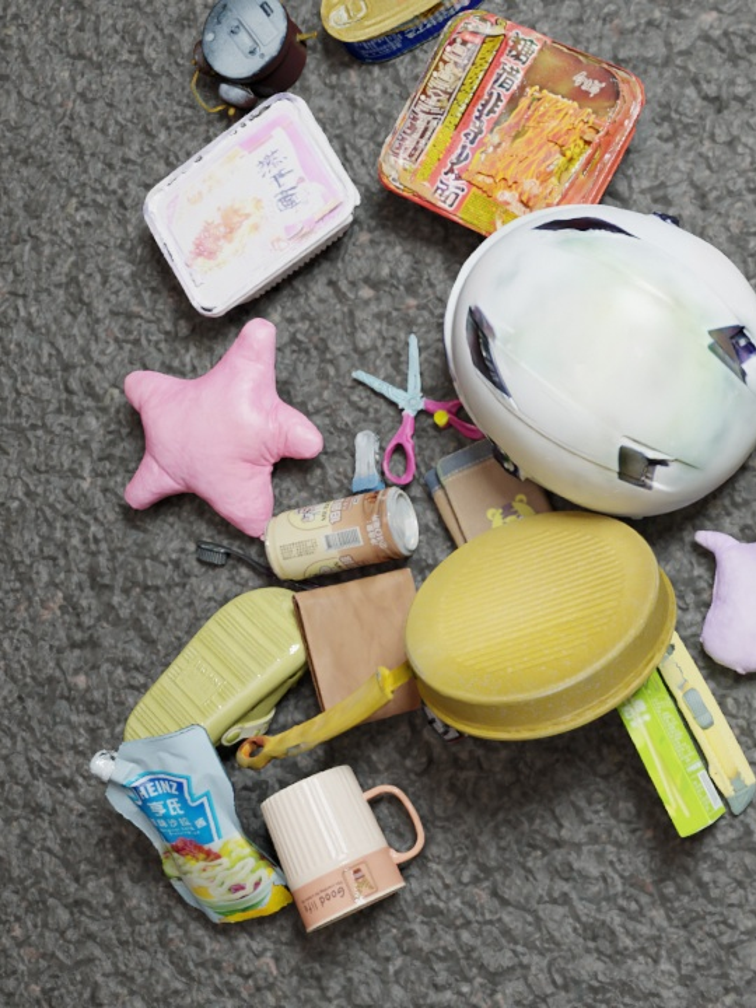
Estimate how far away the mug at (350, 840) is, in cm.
102.1
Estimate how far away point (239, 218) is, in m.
1.082
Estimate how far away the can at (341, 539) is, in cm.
105.7
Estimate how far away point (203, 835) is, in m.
1.000
